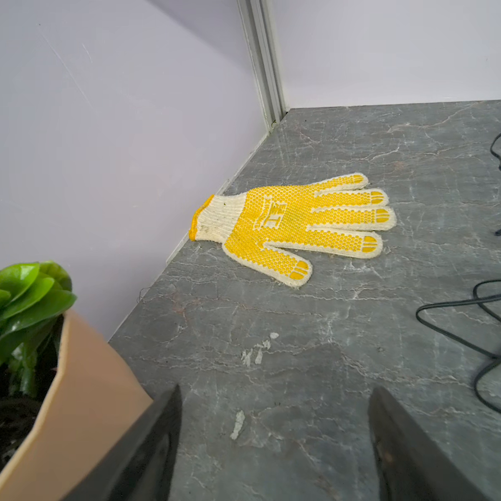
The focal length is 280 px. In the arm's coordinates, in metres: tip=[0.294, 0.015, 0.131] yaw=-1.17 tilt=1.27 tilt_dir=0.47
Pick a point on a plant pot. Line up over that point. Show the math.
Plant pot: pixel (79, 390)
Where the gripper would land: (307, 477)
Error right in the picture: about -0.095 m
Error up in the picture: about 0.021 m
Picture right, in the arm's axes = (cos(yaw), sin(yaw)) = (cos(-1.17), sin(-1.17)) = (0.390, -0.921)
Picture up, in the arm's axes = (-sin(yaw), cos(yaw)) = (0.921, 0.390)
Move = error right * picture right + error up * picture up = -0.095 * (0.390, -0.921) + 0.021 * (0.921, 0.390) = (-0.018, 0.096) m
Target = tip + move = (0.294, 0.015) + (-0.018, 0.096) = (0.276, 0.111) m
Distance to move = sqrt((-0.018)^2 + 0.096^2) = 0.098 m
Already lined up (within 0.02 m)? 0.098 >= 0.02, so no
